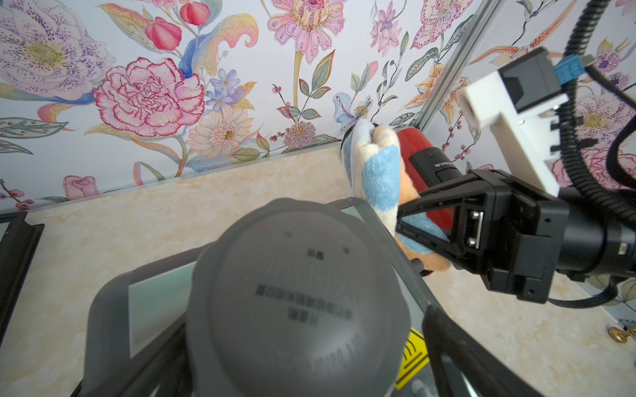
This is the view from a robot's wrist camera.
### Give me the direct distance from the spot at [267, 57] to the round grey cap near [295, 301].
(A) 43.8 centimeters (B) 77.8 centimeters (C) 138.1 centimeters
A

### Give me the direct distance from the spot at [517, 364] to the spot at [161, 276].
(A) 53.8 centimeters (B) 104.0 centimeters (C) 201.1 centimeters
A

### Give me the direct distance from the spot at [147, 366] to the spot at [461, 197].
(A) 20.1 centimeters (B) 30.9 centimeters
A

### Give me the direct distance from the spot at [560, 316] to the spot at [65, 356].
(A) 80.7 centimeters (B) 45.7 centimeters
A

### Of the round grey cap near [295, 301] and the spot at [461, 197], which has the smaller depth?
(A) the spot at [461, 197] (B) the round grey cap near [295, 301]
B

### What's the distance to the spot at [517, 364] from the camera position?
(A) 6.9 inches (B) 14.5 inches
B

